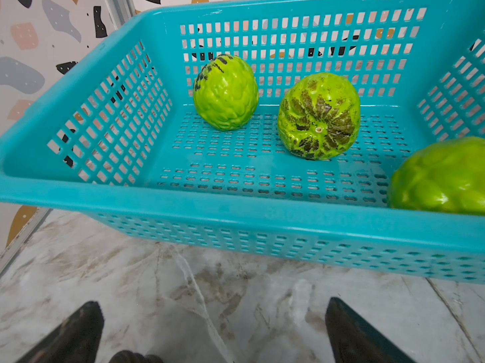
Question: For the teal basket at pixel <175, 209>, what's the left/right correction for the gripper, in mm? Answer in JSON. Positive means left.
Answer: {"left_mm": 16}

